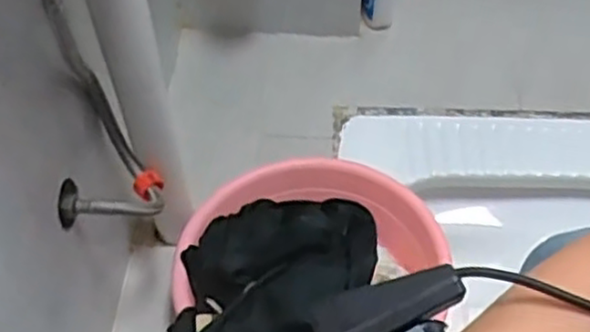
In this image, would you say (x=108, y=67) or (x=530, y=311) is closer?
(x=530, y=311)

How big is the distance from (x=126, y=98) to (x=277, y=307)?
263 mm

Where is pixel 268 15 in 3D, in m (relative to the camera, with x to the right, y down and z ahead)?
(-0.038, -0.231, 1.141)

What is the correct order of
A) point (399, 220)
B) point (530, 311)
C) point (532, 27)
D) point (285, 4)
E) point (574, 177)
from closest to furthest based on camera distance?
1. point (530, 311)
2. point (399, 220)
3. point (574, 177)
4. point (285, 4)
5. point (532, 27)

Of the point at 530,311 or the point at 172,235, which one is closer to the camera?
the point at 530,311

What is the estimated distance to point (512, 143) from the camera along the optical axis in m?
1.030

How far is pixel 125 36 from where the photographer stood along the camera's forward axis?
2.413 ft

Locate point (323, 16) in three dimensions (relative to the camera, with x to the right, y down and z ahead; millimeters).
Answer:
(45, -231, 1147)

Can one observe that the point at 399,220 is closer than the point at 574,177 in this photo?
Yes

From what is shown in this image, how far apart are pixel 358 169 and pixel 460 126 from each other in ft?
0.774

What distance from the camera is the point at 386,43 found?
3.942 feet

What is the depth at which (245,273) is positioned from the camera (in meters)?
0.757

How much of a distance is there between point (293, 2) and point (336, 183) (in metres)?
0.362

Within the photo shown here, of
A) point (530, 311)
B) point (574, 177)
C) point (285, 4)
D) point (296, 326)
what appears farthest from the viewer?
point (285, 4)

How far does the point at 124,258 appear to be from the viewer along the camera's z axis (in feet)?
3.001

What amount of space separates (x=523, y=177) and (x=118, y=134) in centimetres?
54.8

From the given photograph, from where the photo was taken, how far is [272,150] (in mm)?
1043

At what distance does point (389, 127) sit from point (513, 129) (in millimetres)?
181

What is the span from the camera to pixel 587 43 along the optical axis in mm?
1268

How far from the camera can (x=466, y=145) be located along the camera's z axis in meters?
1.034

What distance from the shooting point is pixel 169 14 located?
3.691 feet

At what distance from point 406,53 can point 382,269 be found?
511mm

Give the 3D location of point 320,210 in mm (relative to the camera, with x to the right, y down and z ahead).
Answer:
(30, 50, 838)
